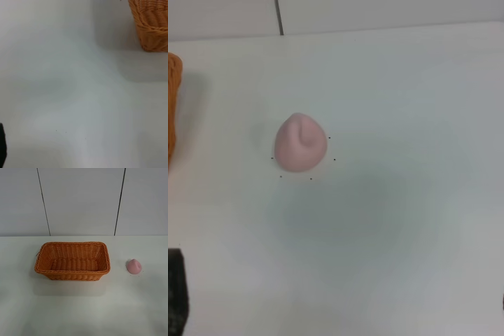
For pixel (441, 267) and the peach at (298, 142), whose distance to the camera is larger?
peach at (298, 142)
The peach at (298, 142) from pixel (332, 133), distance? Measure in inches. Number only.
3
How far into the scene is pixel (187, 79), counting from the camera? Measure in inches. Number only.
25
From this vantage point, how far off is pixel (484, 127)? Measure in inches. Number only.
21
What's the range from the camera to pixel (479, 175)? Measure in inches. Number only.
19
